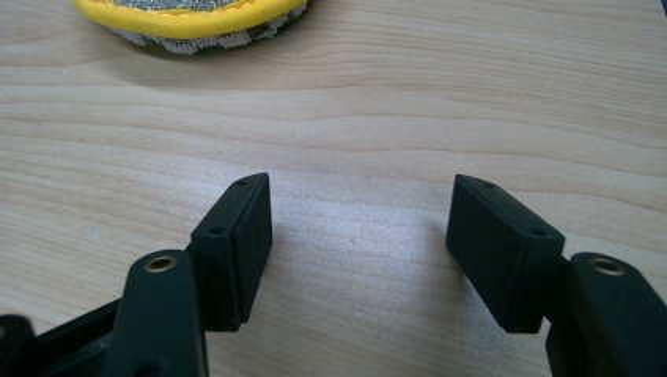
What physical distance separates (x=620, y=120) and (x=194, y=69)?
6.92 inches

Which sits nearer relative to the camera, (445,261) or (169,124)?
(445,261)

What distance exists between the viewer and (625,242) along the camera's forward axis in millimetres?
110

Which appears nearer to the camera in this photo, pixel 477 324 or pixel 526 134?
pixel 477 324

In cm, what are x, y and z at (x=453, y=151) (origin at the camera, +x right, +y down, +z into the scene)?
(4.5, -1.4, 12.7)

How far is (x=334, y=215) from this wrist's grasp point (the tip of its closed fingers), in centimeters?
0.9

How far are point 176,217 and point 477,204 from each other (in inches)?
3.58

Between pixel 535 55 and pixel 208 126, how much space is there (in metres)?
0.145

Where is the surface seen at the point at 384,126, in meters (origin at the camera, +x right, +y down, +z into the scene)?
(0.020, -0.024, 0.132)

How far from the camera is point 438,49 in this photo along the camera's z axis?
0.504 feet

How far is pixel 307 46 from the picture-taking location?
0.502 ft

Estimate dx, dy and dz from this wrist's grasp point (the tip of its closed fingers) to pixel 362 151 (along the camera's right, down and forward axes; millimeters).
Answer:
(2, -20, 14)

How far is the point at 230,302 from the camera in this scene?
0.068m

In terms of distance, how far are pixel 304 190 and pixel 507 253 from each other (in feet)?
0.221

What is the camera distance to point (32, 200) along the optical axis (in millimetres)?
114

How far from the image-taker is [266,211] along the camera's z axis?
0.089 metres

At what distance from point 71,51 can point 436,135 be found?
0.162 m

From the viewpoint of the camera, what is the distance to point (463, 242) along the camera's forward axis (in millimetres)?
86

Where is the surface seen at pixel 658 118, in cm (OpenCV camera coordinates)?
(13.0, -2.8, 13.6)

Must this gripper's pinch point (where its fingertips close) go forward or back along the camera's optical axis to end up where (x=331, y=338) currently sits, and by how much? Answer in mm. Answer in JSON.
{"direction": "back", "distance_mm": 18}

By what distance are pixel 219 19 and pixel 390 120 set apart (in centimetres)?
7.5

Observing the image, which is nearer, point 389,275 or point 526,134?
point 389,275

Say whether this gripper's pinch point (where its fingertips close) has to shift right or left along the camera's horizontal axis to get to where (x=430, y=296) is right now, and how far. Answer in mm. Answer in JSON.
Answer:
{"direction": "right", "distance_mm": 20}

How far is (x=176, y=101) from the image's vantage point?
13.6cm

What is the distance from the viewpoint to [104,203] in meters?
0.114
